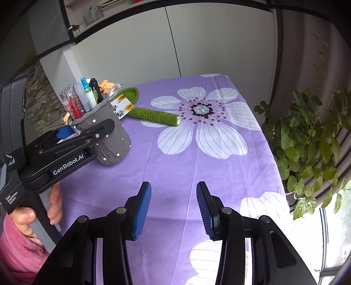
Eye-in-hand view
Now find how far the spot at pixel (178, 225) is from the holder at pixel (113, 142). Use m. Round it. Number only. 0.15
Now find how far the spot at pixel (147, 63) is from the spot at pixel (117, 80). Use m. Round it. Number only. 0.19
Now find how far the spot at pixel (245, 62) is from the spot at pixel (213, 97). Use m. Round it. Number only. 0.46
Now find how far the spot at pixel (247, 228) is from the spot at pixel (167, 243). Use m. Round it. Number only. 0.11
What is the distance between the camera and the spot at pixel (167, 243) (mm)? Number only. 136
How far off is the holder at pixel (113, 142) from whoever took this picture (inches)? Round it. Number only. 8
